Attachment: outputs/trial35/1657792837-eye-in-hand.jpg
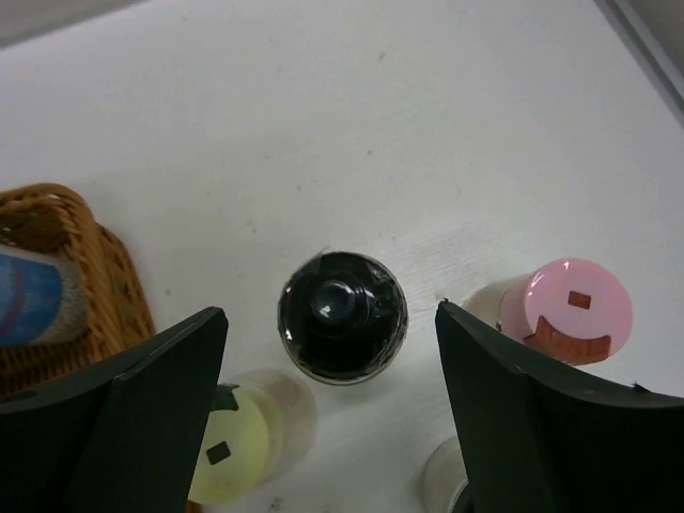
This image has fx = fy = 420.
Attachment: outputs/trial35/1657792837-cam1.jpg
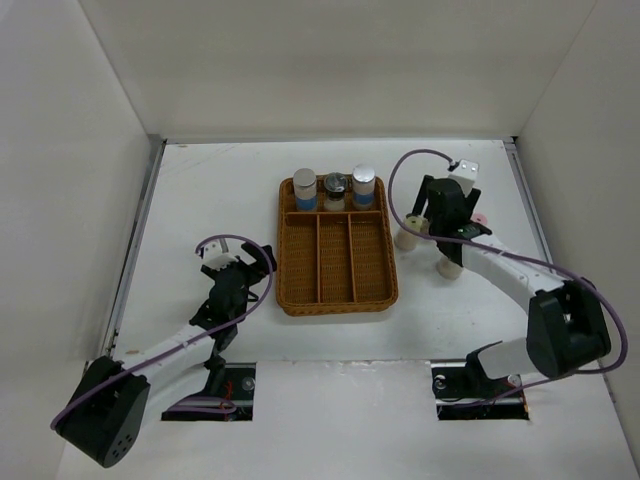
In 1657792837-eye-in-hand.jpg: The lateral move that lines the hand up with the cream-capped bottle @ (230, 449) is 4.2 centimetres left.
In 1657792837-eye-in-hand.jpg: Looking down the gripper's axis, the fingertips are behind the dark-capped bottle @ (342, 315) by 1.0 centimetres.
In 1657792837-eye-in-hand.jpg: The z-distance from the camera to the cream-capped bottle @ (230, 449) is 17.2 centimetres.
